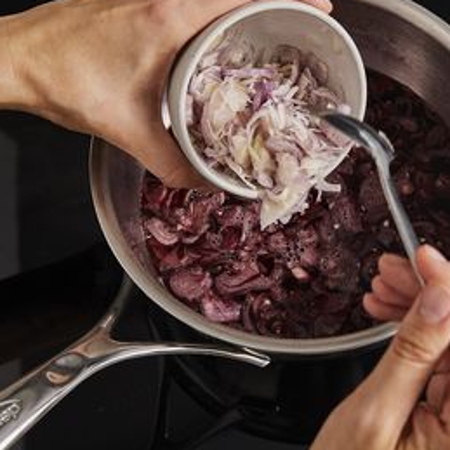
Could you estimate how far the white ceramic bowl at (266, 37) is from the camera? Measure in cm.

72.8cm from the camera.

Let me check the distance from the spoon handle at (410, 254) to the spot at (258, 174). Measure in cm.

Somewhere around 9.9cm.

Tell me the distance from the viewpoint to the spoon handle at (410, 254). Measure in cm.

The spoon handle at (410, 254) sits about 64.7cm away.

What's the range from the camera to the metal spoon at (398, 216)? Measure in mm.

It's about 663mm away.

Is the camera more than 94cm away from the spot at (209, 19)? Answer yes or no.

No.

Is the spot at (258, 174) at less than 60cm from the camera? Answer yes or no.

No.

